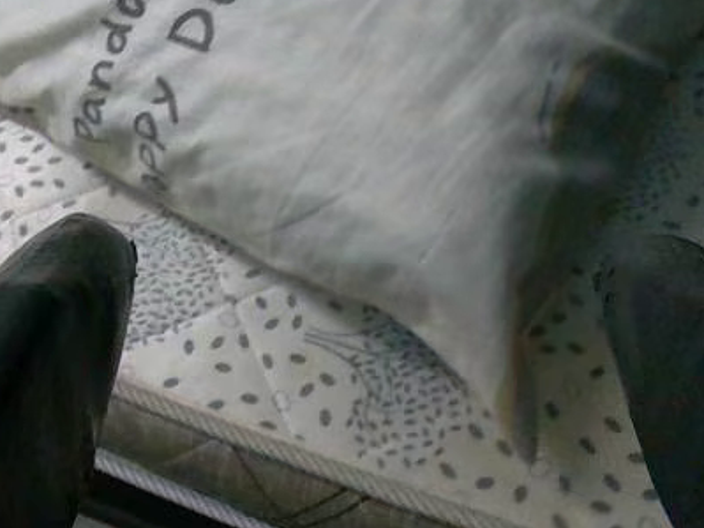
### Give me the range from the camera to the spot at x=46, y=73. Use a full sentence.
The z-distance from the camera to the spot at x=46, y=73 is 35.2 cm.

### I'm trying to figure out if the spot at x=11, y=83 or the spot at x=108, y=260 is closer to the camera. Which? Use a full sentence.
Of the spot at x=11, y=83 and the spot at x=108, y=260, the lower depth value goes to the spot at x=108, y=260.

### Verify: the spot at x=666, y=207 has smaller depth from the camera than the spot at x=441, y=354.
no

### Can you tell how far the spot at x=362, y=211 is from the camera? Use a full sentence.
The range from the camera to the spot at x=362, y=211 is 28.2 cm.

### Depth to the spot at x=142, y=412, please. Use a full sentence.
In camera coordinates, the spot at x=142, y=412 has a depth of 36.9 cm.

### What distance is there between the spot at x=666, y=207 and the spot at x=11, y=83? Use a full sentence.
The distance separating the spot at x=666, y=207 and the spot at x=11, y=83 is roughly 36.6 cm.

